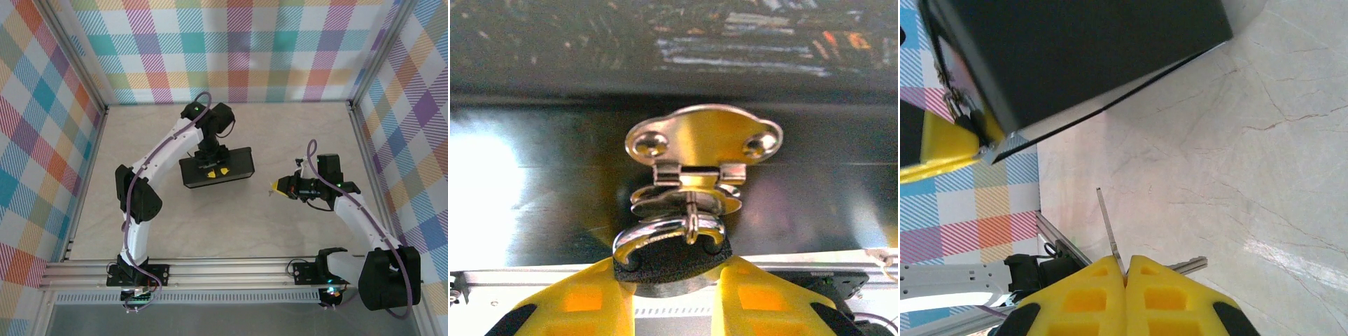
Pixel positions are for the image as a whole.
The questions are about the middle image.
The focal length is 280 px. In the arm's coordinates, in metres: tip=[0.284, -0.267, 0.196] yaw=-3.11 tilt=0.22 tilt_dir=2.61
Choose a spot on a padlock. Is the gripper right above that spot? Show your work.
Padlock: at (670, 261)
Spot straight below the gripper: (631, 100)
Gap right in the picture ≈ -0.003 m
Gap up in the picture ≈ 0.022 m (measured parallel to the ground, though from here the point appears below the landing spot)
Picture right, in the arm's axes = (cos(yaw), sin(yaw)) = (cos(-3.11), sin(-3.11)) = (-1.000, -0.032)
Picture up, in the arm's axes = (-sin(yaw), cos(yaw)) = (0.032, -1.000)
Move = gap right * picture right + gap up * picture up = -0.003 * (-1.000, -0.032) + 0.022 * (0.032, -1.000) = (0.004, -0.022) m
Target = tip + move = (0.284, -0.267) + (0.004, -0.022) = (0.288, -0.289) m
Length of the move = sqrt(0.004^2 + (-0.022)^2) = 0.022 m
Lined up (within 0.02 m)? 0.022 >= 0.02, so no
